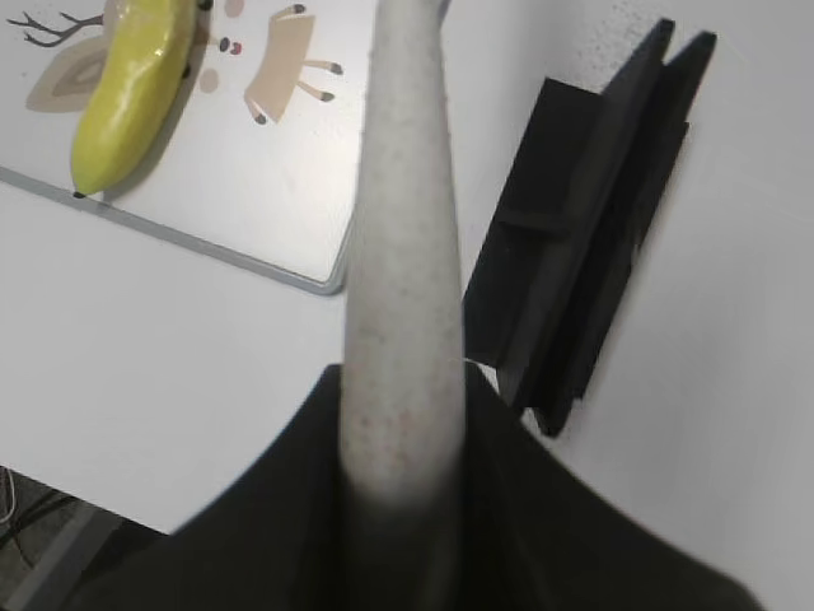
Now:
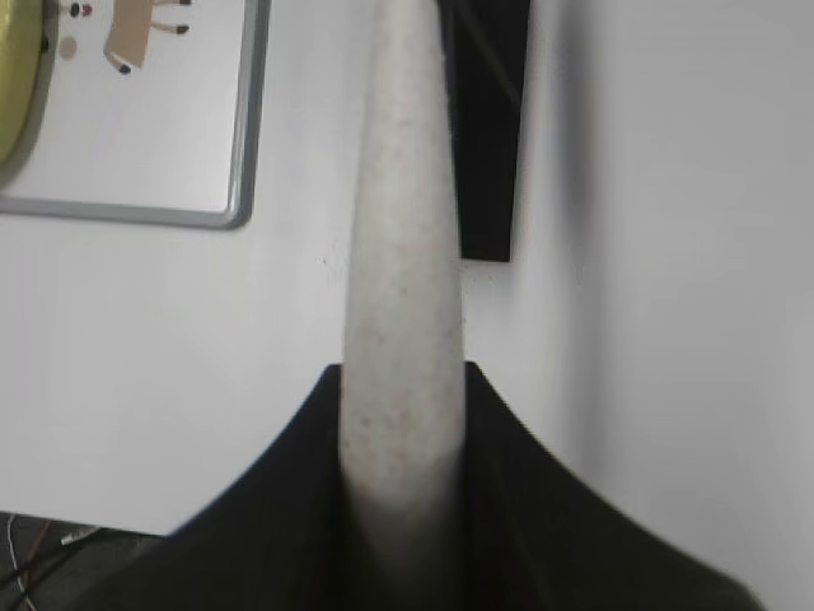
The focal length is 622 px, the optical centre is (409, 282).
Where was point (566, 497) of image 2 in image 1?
on the gripper
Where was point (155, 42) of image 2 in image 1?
[297, 102]
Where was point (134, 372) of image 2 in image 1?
[203, 403]
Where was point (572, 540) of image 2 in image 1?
on the gripper
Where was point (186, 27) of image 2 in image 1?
[331, 96]
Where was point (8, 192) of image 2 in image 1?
[119, 204]
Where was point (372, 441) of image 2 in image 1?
moved
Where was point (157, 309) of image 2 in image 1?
[237, 353]
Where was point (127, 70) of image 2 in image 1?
[263, 121]
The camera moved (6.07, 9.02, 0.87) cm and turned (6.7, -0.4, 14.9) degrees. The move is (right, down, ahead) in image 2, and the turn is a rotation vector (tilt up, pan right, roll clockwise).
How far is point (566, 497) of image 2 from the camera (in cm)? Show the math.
Match in image 1: it moves with the camera, so can't triangulate
Estimated depth ≈ 7.5 cm
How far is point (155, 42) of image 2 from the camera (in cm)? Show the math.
Match in image 1: (297, 102)
Lens distortion: small
Without the rotation = (297, 102) rotated by (-6.7, 0.4, -14.9) degrees = (272, 211)
Parallax in y = 211 − 42 = 169 px
Pixels from centre = 211 − 282 = -71 px
Depth = (focal length × move down − pixels from centre × move ahead) ÷ parallax = (622 × 9.02 − (-71) × 0.87) ÷ 169 = (5610.44 − (-61.77)) ÷ 169 = 5672.21 ÷ 169 = 33.6 cm
